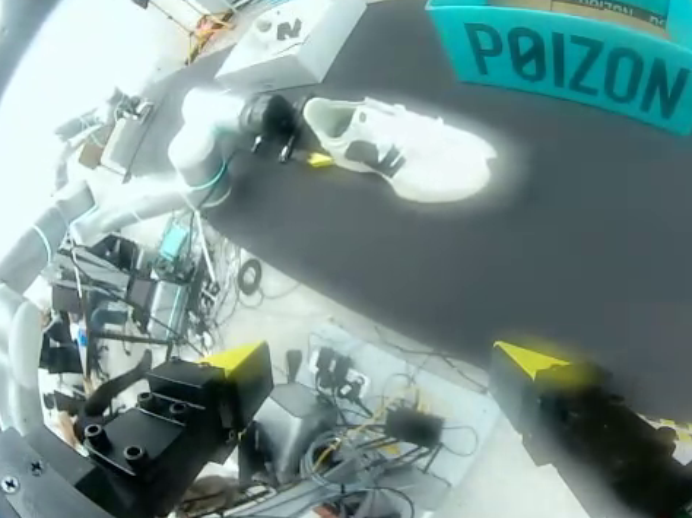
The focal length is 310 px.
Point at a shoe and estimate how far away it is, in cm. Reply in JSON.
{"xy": [434, 162], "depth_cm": 36.4}
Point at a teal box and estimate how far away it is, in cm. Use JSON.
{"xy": [616, 67], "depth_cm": 25.9}
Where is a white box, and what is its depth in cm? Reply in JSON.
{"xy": [263, 63], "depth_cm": 58.9}
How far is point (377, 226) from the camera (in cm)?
45.4
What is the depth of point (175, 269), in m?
1.82
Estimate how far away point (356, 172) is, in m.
0.50
